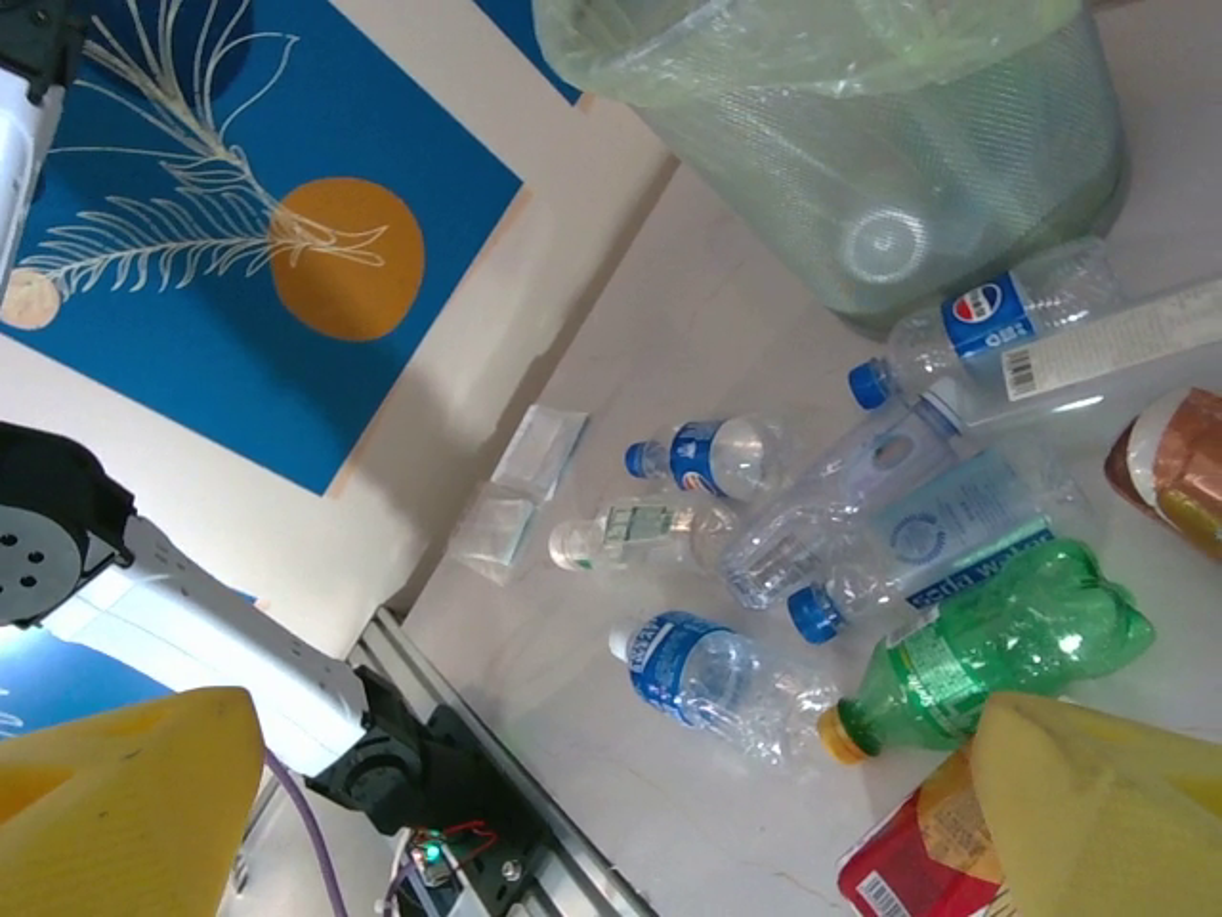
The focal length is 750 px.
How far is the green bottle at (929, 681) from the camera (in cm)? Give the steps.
True size ≈ 15.7 cm
Edges: (822, 735), (1119, 586)
Apparent size = √((1119 - 822)² + (735 - 586)²) = 332 px
Depth = focal length × true size / apparent size = 750 × 15.7 / 332 = 35.5 cm
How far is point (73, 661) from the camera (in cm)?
66.9
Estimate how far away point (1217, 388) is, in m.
0.342
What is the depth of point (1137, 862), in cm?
6.7
